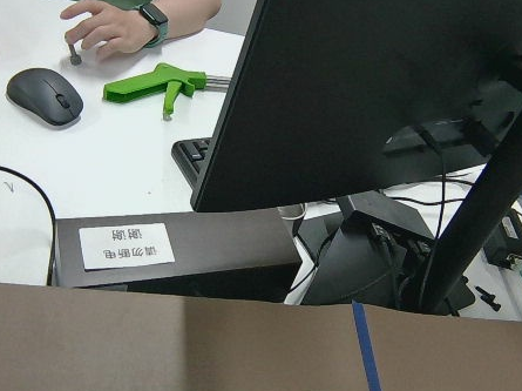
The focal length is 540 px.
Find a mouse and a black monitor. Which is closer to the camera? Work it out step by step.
Mouse: at (40, 90), depth ≈ 69.3 cm
Black monitor: at (405, 58), depth ≈ 42.3 cm
Comparison: 42.3 < 69.3
Closer: black monitor
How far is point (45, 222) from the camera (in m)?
0.576
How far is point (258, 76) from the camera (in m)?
0.372
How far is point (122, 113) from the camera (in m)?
0.752
